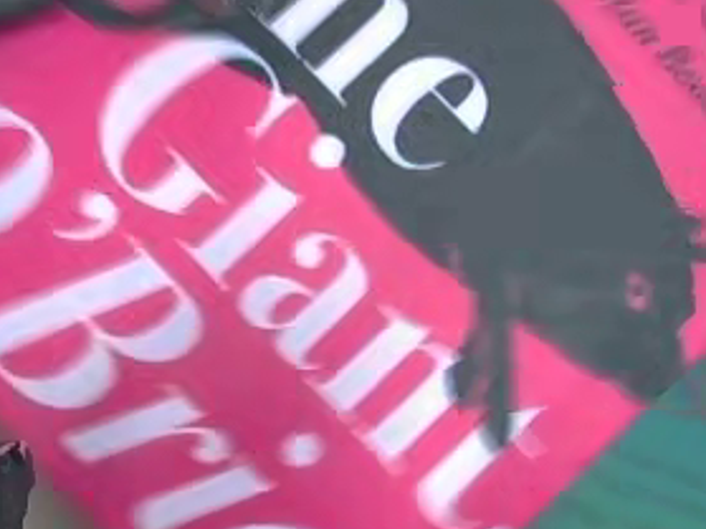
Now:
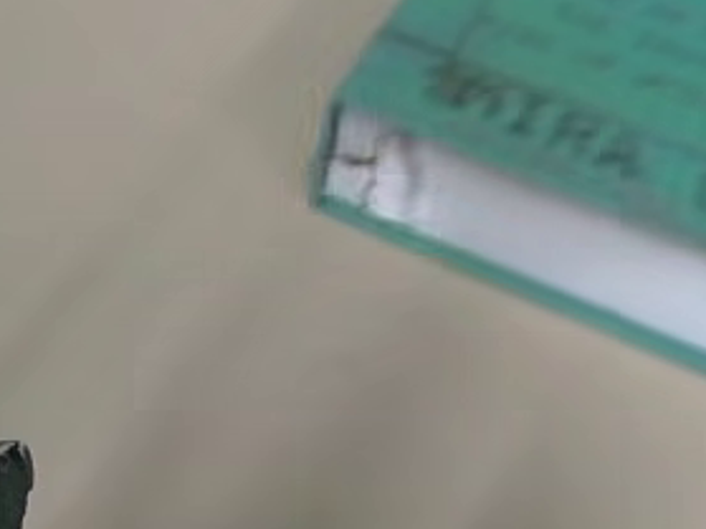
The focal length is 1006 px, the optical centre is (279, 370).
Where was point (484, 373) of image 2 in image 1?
out of view
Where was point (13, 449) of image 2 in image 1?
on the gripper
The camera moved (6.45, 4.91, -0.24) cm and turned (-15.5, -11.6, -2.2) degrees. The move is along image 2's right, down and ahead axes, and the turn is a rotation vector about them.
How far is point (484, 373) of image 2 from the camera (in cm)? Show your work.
Match in image 1: out of view, so can't triangulate
Depth ≈ 21.1 cm
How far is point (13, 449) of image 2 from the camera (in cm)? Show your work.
Match in image 1: it moves with the camera, so can't triangulate
Depth ≈ 9.9 cm
